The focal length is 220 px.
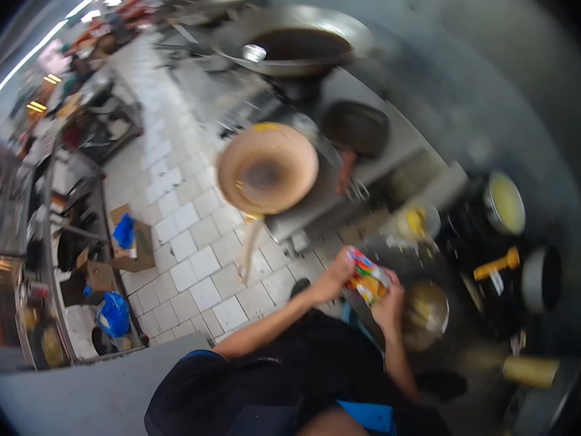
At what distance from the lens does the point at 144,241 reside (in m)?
1.286

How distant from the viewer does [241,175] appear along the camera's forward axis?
2.363 feet

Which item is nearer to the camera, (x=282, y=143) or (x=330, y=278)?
(x=330, y=278)

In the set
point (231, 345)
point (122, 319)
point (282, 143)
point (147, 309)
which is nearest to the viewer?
point (231, 345)

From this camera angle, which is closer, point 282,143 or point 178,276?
point 282,143

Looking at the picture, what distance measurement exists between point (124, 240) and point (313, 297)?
4.482ft

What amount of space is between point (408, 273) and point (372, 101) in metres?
0.697

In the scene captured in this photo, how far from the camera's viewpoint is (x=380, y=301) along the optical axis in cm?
39.5

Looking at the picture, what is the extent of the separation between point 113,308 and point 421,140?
6.640ft

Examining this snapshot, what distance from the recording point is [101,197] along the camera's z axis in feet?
4.977

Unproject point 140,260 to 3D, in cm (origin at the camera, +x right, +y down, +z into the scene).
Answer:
(-102.2, 27.9, 125.7)

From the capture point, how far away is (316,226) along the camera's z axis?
4.472 ft

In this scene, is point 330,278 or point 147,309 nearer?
point 330,278

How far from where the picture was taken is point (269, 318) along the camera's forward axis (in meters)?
0.401

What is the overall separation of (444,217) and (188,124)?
6.673 ft

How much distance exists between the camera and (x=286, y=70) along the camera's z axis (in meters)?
0.538

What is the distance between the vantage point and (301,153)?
653mm

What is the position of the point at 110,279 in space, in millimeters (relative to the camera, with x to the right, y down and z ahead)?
(-1326, 439, 1204)

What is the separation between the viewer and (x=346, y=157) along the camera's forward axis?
0.680m

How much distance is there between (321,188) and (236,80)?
26.02 inches

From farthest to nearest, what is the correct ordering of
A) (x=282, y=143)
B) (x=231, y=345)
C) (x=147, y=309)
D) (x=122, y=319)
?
(x=147, y=309) → (x=122, y=319) → (x=282, y=143) → (x=231, y=345)

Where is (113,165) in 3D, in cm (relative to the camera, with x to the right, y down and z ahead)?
(-162.3, -50.1, 153.2)

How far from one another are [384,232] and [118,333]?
5.423 feet
